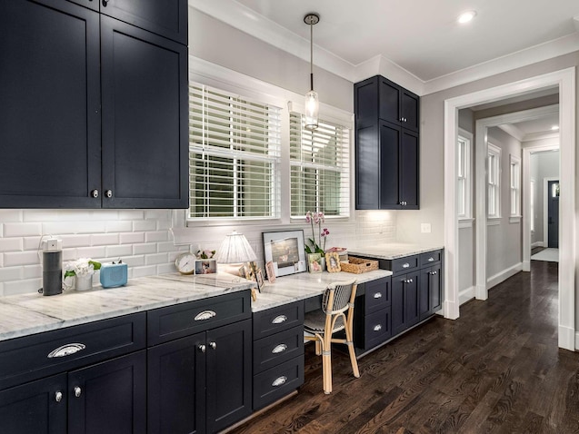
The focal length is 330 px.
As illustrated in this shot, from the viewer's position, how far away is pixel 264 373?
2.16m

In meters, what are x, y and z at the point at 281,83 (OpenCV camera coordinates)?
(-0.08, -1.28, 3.17)

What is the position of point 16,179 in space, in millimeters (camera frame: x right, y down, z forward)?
(-1224, -169, 1496)

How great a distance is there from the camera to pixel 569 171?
3.31 m

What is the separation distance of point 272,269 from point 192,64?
1.71 metres

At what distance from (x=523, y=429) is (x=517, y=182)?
6.46 metres

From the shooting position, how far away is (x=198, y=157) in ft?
8.52

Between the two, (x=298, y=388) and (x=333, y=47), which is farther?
(x=333, y=47)

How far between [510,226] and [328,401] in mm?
6003

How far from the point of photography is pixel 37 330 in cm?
131

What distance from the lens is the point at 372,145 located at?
3839mm

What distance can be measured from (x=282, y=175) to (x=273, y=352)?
159 centimetres

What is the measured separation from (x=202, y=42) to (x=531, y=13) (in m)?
2.80

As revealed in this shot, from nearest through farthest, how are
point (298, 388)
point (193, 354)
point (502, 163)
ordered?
point (193, 354) < point (298, 388) < point (502, 163)

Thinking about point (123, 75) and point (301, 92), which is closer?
point (123, 75)

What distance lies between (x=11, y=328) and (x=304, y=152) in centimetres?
271

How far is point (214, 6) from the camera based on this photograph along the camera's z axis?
2.59m

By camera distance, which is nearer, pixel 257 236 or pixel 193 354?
pixel 193 354

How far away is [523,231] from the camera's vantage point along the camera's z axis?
7259 mm

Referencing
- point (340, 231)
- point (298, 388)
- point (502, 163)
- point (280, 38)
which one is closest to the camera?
point (298, 388)

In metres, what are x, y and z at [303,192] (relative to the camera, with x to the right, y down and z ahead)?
(0.14, -0.25, 3.45)

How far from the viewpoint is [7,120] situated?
147 centimetres

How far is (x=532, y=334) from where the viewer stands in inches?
147
